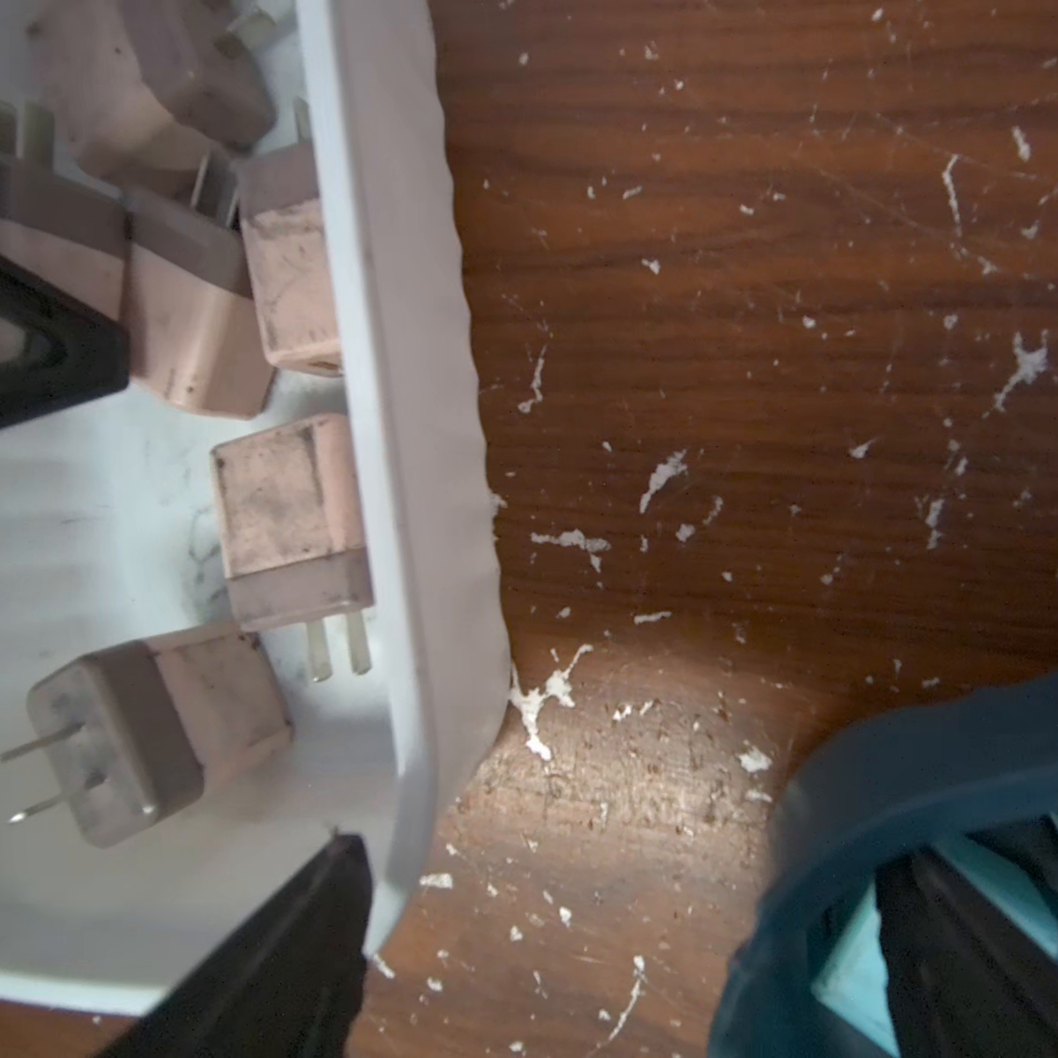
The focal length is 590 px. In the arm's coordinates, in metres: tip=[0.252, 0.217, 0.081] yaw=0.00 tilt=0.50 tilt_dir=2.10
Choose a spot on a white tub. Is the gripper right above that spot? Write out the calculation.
White tub: pixel (25, 548)
Where the gripper would land: (673, 729)
Error right in the image ≈ -0.182 m
Error up in the image ≈ 0.043 m
Image right, in the arm's axes = (cos(yaw), sin(yaw)) = (cos(0.00), sin(0.00)) = (1.000, 0.000)
Image up, in the arm's axes = (-sin(yaw), cos(yaw)) = (0.000, 1.000)
Move = error right × image right + error up × image up = -0.182 × (1.000, 0.000) + 0.043 × (0.000, 1.000) = (-0.182, 0.043) m
Target = tip + move = (0.252, 0.217) + (-0.182, 0.043) = (0.070, 0.260) m
Length of the move = √((-0.182)² + 0.043²) = 0.187 m
Lined up (within 0.02 m)? 0.187 ≥ 0.02, so no
